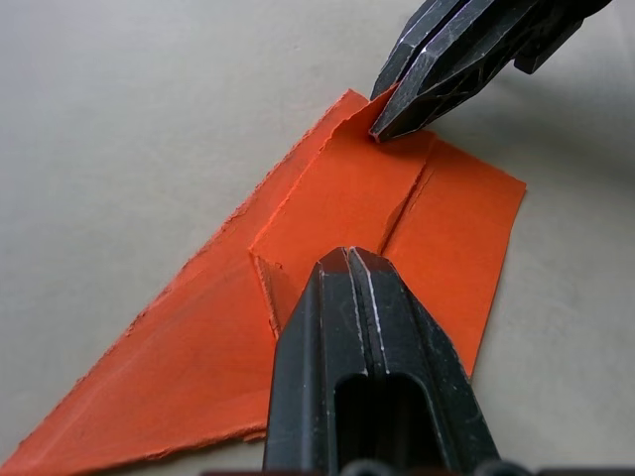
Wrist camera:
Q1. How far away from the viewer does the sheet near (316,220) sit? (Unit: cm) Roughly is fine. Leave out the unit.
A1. 11

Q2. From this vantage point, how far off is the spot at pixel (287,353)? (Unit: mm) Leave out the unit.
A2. 63

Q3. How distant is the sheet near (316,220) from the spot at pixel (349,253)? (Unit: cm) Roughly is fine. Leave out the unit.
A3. 3

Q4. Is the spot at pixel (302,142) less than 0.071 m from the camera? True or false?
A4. false

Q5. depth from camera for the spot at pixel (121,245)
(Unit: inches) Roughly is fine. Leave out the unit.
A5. 4

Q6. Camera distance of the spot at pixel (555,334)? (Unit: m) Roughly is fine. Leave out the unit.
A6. 0.11

